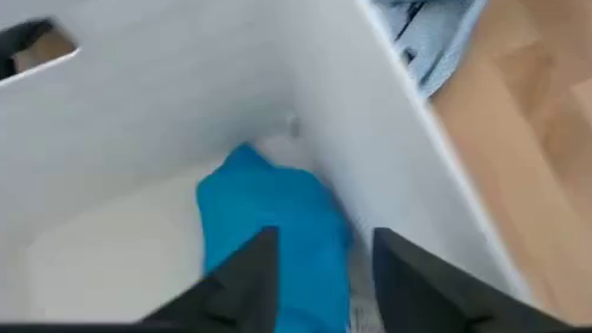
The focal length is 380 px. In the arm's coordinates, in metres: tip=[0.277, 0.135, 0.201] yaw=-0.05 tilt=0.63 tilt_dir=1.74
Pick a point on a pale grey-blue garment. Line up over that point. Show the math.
Pale grey-blue garment: pixel (425, 18)
Where the gripper would land: (345, 262)
Gap right in the image ≈ 0.075 m
Gap up in the image ≈ 0.206 m
Image right, in the arm's axes = (cos(yaw), sin(yaw)) = (cos(-0.05), sin(-0.05)) = (0.999, -0.050)
Image up, in the arm's axes = (-sin(yaw), cos(yaw)) = (0.050, 0.999)
Move = gap right * image right + gap up * image up = 0.075 * (0.999, -0.050) + 0.206 * (0.050, 0.999) = (0.085, 0.202) m
New position = tip + move = (0.277, 0.135) + (0.085, 0.202) = (0.362, 0.337) m
Length of the move = sqrt(0.085^2 + 0.202^2) = 0.219 m
Lined up to begin with (within 0.02 m)? 0.219 >= 0.02, so no
